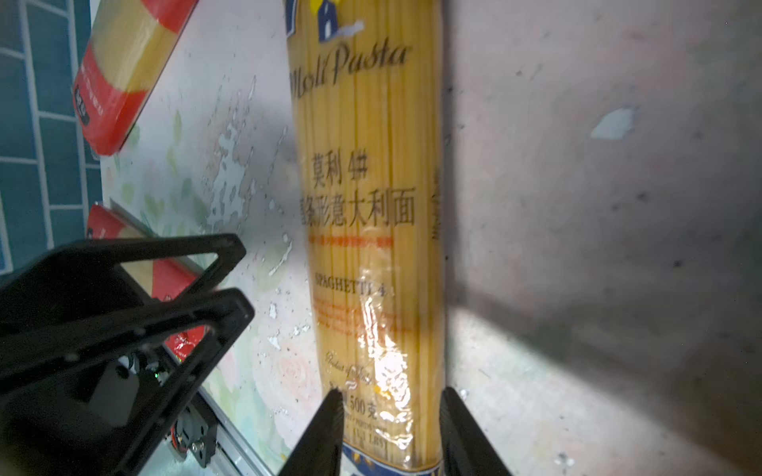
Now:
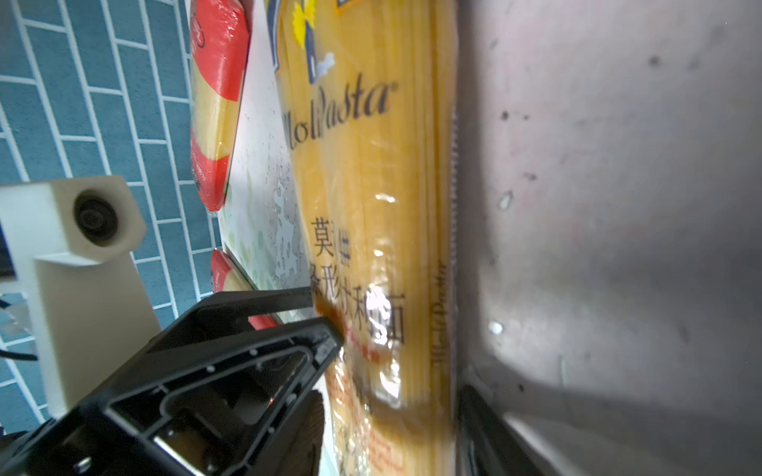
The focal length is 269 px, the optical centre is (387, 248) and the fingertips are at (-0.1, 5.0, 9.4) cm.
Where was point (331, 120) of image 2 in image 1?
[354, 68]
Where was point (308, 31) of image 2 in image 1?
[325, 3]
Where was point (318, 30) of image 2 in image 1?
[344, 4]
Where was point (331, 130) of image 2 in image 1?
[351, 76]
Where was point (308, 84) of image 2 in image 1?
[318, 43]
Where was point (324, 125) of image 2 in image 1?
[345, 72]
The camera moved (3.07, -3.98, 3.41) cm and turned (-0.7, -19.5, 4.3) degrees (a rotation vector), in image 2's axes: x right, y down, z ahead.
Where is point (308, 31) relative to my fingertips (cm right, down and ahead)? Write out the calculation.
Match in image 1: (325, 3)
Lens distortion: small
Without the rotation = (325, 3) rotated by (0.7, 19.5, -4.3) degrees = (400, 6)
Parallax in x = 400 - 308 = 92 px
Pixels from centre = 400 - 387 = 13 px
Depth = (focal length * move right - pixels from centre * move ahead) / parallax = (269 * 3.07 - 13 * 3.41) / 92 = (825.83 - 44.33) / 92 = 781.5 / 92 = 8.5 cm
Right of the camera ≈ -2.5 cm
Down from the camera ≈ -6.4 cm
Offset = (right, down, depth) - fingertips = (-2.5, -6.4, 8.5) - (-0.1, 5.0, 9.4) = (-2.4, -11.4, -0.9) cm
Is that point where the fingertips would close? no
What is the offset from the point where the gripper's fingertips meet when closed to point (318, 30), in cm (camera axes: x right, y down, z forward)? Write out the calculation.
Match in image 1: (344, 4)
Lens distortion: small
Without the rotation = (344, 4) rotated by (0.7, 19.5, -4.3) degrees = (418, 0)
Parallax in x = 418 - 318 = 100 px
Pixels from centre = 418 - 387 = 31 px
Depth = (focal length * move right - pixels from centre * move ahead) / parallax = (269 * 3.07 - 31 * 3.41) / 100 = (825.83 - 105.71) / 100 = 720.12 / 100 = 7.2 cm
Right of the camera ≈ -1.8 cm
Down from the camera ≈ -5.5 cm
Offset = (right, down, depth) - fingertips = (-1.8, -5.5, 7.2) - (-0.1, 5.0, 9.4) = (-1.7, -10.5, -2.2) cm
Is that point where the fingertips would close? no
